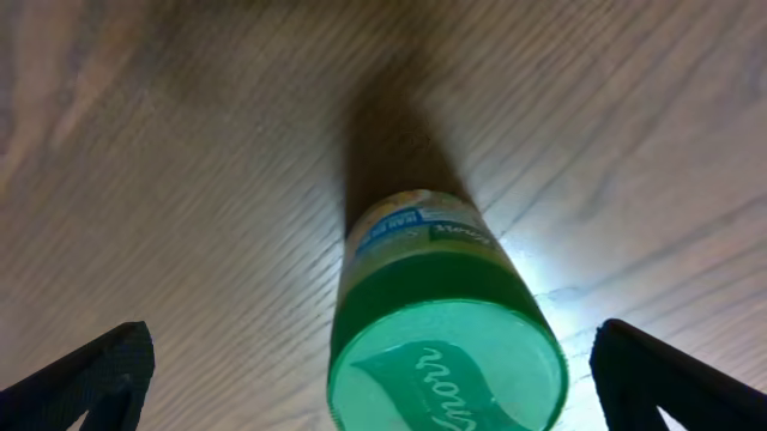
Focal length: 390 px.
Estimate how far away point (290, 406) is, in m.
0.220
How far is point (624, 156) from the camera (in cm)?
16.7
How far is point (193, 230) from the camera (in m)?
0.178
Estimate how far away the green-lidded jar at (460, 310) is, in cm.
10.7
